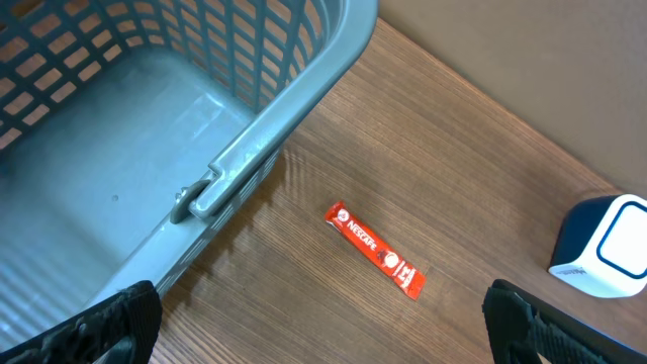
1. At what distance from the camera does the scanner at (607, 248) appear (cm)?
40.2 cm.
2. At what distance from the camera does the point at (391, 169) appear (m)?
0.460 m.
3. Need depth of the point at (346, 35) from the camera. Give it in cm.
16.7 cm.
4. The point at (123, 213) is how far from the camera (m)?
0.365 m.
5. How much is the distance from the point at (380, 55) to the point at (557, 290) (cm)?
42.5 cm.
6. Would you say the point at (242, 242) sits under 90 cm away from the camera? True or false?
True.
